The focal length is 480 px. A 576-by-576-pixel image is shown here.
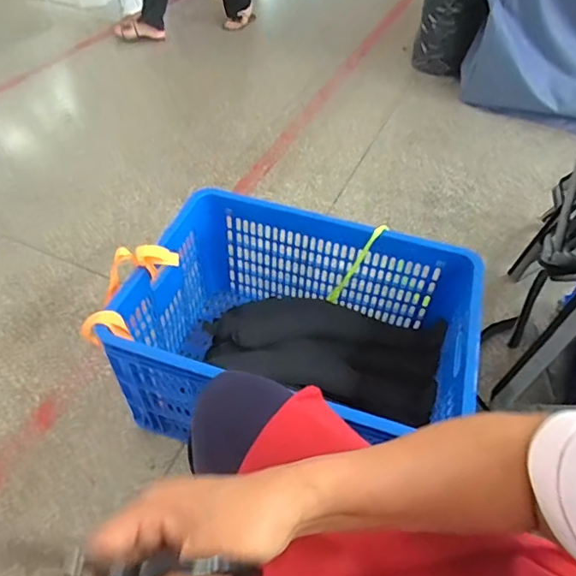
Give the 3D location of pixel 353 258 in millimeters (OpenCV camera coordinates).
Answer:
(135, -60, 979)

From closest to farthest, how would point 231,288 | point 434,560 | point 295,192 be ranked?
point 434,560 → point 231,288 → point 295,192

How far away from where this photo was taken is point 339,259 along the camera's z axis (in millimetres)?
1000

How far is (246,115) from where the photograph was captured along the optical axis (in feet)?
5.714

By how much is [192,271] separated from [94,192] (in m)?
0.590

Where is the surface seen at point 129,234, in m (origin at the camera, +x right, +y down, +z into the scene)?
(-0.433, -0.147, 1.304)

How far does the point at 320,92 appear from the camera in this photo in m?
1.832

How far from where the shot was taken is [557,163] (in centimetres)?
157.8

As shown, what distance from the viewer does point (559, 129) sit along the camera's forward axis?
1.650 metres

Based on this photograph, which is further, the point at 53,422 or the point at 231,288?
the point at 231,288

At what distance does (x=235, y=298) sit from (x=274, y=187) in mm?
463

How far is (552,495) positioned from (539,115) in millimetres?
1680

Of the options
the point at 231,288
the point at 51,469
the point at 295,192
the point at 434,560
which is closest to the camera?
the point at 434,560

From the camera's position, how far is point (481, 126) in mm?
1729

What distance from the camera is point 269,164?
1.548 metres

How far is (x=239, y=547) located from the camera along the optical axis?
0.260 metres

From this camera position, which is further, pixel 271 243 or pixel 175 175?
pixel 175 175

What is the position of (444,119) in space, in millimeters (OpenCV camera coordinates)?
(579, -623, 1761)

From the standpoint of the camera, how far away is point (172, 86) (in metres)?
1.938

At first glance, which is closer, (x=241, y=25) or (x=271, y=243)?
(x=271, y=243)

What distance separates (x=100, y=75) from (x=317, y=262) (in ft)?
4.705

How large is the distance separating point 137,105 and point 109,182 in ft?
1.651

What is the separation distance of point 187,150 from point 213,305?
2.217 ft
